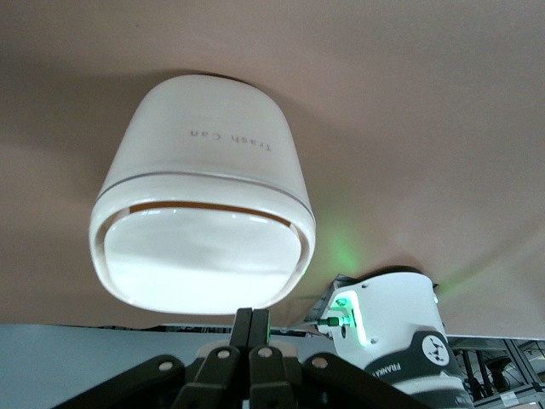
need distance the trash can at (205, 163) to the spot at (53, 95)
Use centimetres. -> I'd say 17 centimetres.
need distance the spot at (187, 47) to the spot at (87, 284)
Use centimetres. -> I'd say 37 centimetres.
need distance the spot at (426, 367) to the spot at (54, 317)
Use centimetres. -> I'd say 54 centimetres.
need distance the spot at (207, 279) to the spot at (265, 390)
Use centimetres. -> I'd say 12 centimetres.
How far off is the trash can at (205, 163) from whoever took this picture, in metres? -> The depth is 0.16 metres.
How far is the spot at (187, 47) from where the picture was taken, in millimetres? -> I'd say 228 millimetres.
